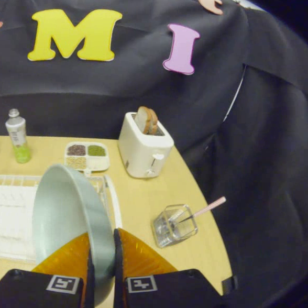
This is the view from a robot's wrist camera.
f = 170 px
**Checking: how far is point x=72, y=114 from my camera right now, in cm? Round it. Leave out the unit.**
65

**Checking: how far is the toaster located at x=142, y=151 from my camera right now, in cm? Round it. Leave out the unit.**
51

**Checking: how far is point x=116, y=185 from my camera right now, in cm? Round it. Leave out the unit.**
52

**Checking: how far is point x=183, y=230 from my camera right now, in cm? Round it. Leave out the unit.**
39

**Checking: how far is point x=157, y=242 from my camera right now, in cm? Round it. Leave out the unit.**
38

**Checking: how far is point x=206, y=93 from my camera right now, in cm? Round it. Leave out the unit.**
82

